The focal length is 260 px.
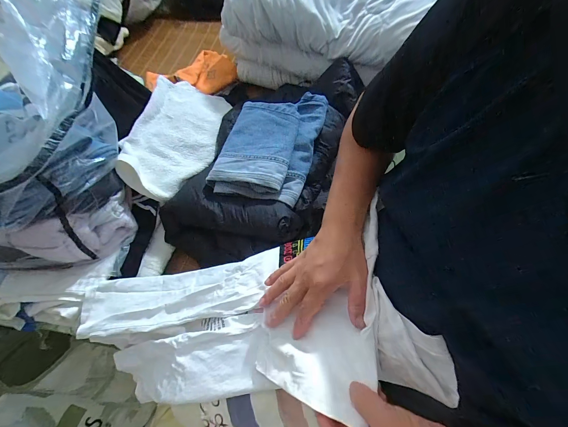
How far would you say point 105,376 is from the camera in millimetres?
600

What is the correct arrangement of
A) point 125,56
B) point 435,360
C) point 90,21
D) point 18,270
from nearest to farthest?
point 435,360
point 90,21
point 18,270
point 125,56

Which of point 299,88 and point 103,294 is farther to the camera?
point 299,88

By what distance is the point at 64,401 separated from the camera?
1.957 feet

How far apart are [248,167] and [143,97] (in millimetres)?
325

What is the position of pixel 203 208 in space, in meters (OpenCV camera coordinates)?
(-0.159, -0.010, 0.509)

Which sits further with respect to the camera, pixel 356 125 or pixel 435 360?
pixel 356 125

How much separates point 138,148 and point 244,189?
26.1 centimetres

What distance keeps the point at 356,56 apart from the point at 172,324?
681mm

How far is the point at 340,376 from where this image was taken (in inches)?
10.67

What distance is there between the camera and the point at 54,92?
27.7 cm

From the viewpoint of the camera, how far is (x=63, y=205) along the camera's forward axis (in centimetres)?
40.3

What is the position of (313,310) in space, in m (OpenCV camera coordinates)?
(0.037, 0.119, 0.316)

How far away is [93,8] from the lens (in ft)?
1.11

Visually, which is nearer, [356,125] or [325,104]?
[356,125]

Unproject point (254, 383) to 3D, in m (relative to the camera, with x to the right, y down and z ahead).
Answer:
(-0.040, 0.229, 0.346)

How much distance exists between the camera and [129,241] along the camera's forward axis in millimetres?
523

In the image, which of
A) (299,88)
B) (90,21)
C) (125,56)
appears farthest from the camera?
(125,56)

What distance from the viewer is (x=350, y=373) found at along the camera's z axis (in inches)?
10.58

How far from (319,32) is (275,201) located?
1.445 ft

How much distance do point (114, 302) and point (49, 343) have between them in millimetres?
270

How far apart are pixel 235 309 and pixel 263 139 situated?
1.085 ft

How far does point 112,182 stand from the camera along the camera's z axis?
1.573 ft
